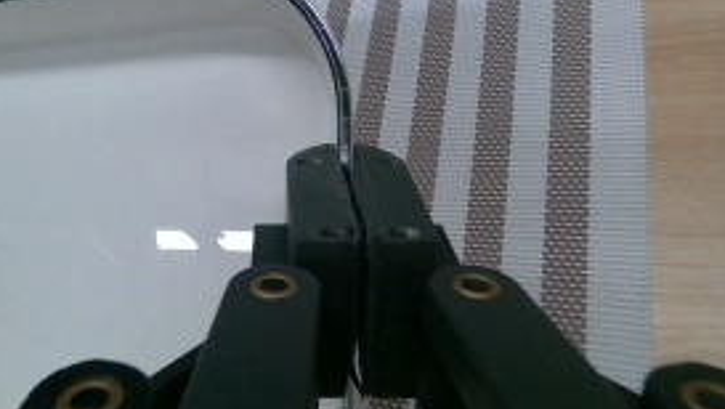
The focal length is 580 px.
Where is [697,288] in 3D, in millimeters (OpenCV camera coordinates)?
(83, 20, 156)

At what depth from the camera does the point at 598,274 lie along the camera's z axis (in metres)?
0.17

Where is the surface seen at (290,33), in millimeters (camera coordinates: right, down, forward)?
(-18, -42, 139)

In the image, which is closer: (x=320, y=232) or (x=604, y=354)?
(x=320, y=232)

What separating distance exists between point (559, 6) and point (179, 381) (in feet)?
0.60

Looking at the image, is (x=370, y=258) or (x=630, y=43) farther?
(x=630, y=43)

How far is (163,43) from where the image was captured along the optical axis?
15.5 centimetres

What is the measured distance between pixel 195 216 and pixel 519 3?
137 millimetres

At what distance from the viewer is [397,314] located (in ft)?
0.26

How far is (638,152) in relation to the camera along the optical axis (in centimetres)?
17.3

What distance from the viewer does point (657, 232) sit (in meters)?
0.16

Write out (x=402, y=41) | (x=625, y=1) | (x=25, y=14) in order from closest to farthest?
(x=25, y=14), (x=625, y=1), (x=402, y=41)

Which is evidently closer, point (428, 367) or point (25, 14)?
point (428, 367)

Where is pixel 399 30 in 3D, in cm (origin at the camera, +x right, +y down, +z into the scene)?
(1.4, -6.8, 22.3)

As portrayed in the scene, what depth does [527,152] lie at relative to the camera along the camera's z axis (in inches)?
7.31

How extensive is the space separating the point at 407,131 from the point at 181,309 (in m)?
0.10

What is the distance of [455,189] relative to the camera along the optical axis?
19.0cm

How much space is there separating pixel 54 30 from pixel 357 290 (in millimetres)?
128

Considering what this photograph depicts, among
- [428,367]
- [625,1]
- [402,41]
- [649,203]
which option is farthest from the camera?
[402,41]

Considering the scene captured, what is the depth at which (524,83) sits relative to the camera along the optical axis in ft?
0.64

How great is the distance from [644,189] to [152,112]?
0.454 feet

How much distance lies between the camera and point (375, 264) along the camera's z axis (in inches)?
3.08

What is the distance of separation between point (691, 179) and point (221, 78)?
0.425ft
